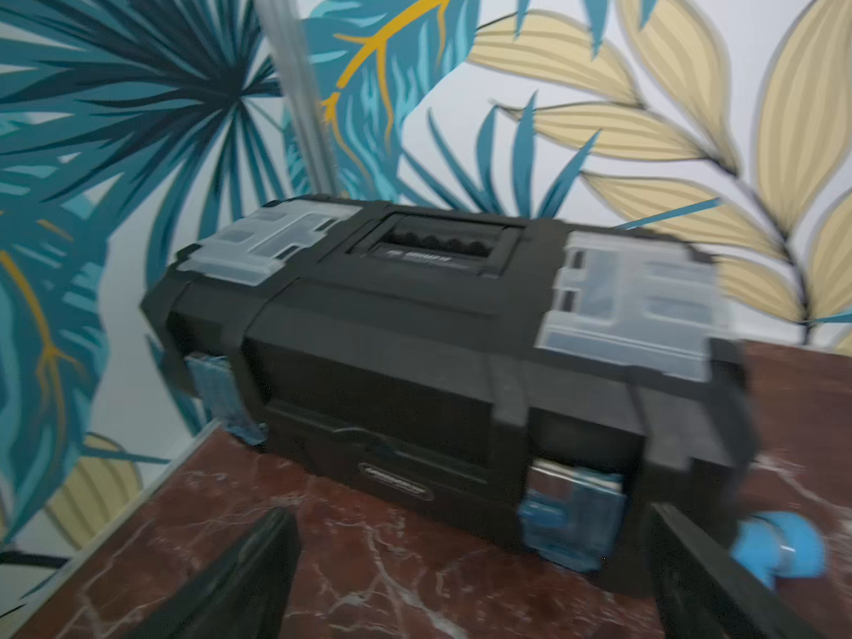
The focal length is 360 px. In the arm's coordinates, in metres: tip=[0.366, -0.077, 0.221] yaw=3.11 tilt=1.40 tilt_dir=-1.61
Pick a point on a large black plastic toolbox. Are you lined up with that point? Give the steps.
Large black plastic toolbox: pixel (400, 351)
Spot straight below the gripper: below the picture
Offset right in the picture ≈ -0.036 m
Offset up in the picture ≈ 0.104 m
Picture right, in the arm's axes = (cos(yaw), sin(yaw)) = (cos(3.11), sin(3.11)) = (-1.000, 0.032)
Picture up, in the arm's axes = (-sin(yaw), cos(yaw)) = (-0.032, -1.000)
Move = offset right * picture right + offset up * picture up = -0.036 * (-1.000, 0.032) + 0.104 * (-0.032, -1.000) = (0.033, -0.105) m
Target = tip + move = (0.366, -0.077) + (0.033, -0.105) = (0.399, -0.182) m
Length of the move = sqrt(0.033^2 + (-0.105)^2) = 0.110 m
Lined up (within 0.02 m)? 0.110 >= 0.02, so no
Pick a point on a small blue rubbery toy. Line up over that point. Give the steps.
Small blue rubbery toy: pixel (781, 546)
Spot straight below the gripper: below the picture
Offset right in the picture ≈ 0.212 m
Offset up in the picture ≈ 0.061 m
Picture right, in the arm's axes = (cos(yaw), sin(yaw)) = (cos(3.11), sin(3.11)) = (-1.000, 0.032)
Picture up, in the arm's axes = (-sin(yaw), cos(yaw)) = (-0.032, -1.000)
Move = offset right * picture right + offset up * picture up = 0.212 * (-1.000, 0.032) + 0.061 * (-0.032, -1.000) = (-0.214, -0.054) m
Target = tip + move = (0.366, -0.077) + (-0.214, -0.054) = (0.152, -0.131) m
Length of the move = sqrt((-0.214)^2 + (-0.054)^2) = 0.221 m
Lined up before moving (within 0.02 m)? 0.221 >= 0.02, so no
